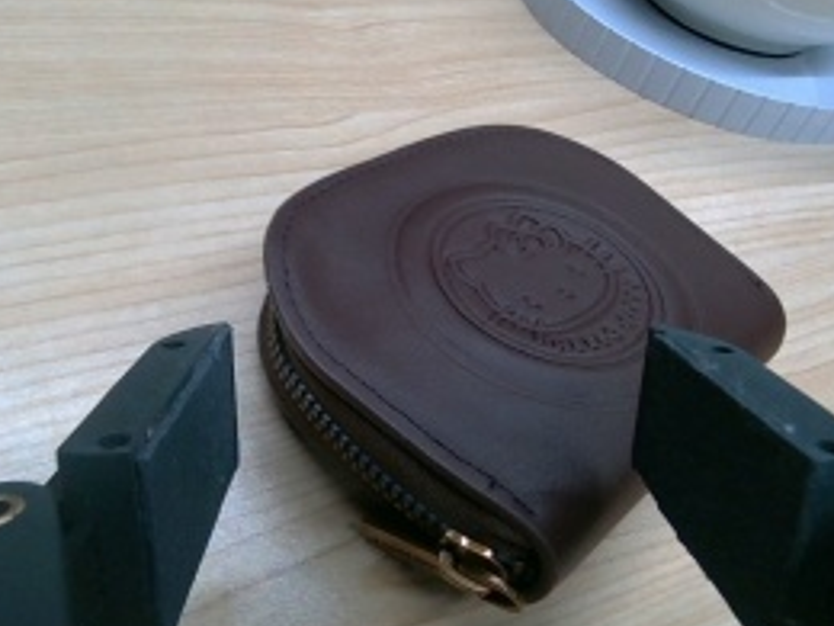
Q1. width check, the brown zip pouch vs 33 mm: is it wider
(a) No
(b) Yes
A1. b

